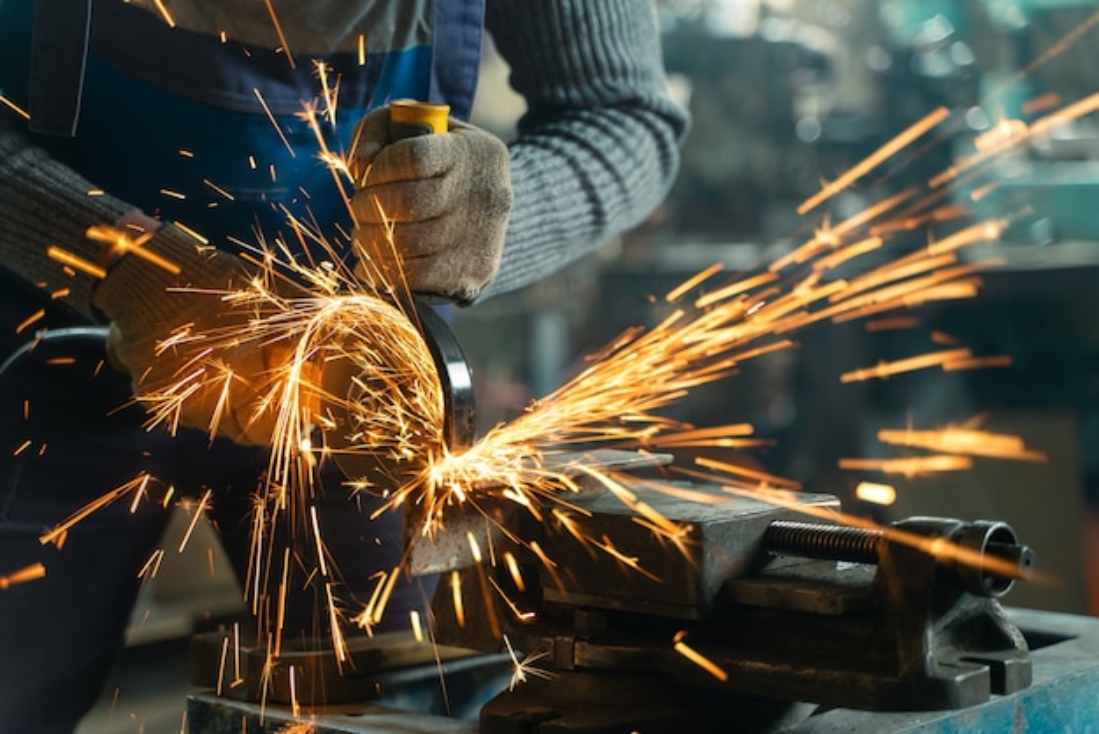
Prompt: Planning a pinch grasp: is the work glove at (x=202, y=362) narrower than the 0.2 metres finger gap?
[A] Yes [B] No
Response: A

